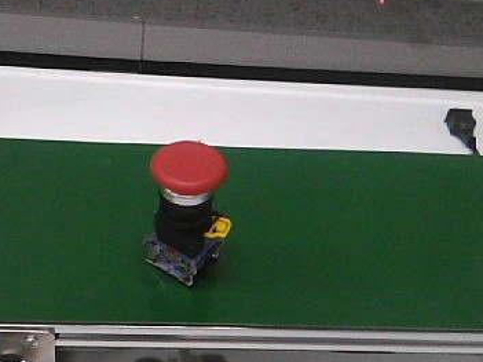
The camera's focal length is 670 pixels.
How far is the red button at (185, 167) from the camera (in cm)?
33.5
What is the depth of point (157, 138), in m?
0.574
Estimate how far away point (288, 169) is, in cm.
45.5
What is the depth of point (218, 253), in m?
0.395
